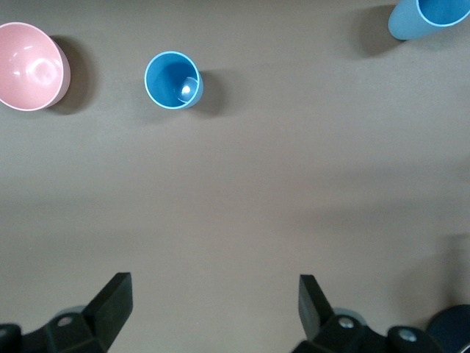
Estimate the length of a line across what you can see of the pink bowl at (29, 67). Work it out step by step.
Real size ~ 13.2 cm
Opposite edges: (35, 27), (35, 110)
Size in pixels = 110 - 27 = 83 px
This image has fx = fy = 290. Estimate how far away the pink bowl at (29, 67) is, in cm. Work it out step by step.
Distance from the camera = focal length * real size / size in pixels = 290 * 13.2 / 83 = 46.1 cm
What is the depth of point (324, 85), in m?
0.491
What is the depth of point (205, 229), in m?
0.552
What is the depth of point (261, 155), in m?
0.519
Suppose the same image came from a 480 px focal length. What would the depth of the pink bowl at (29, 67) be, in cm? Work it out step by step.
Distance from the camera = focal length * real size / size in pixels = 480 * 13.2 / 83 = 76.3 cm
